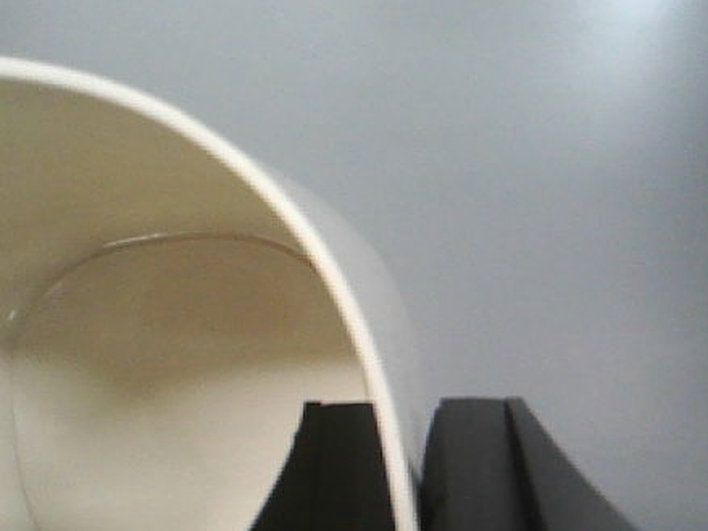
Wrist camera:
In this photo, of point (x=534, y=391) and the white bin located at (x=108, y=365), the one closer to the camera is the white bin located at (x=108, y=365).
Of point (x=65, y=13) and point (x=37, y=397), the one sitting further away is point (x=65, y=13).
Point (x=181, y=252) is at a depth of 176 millimeters.
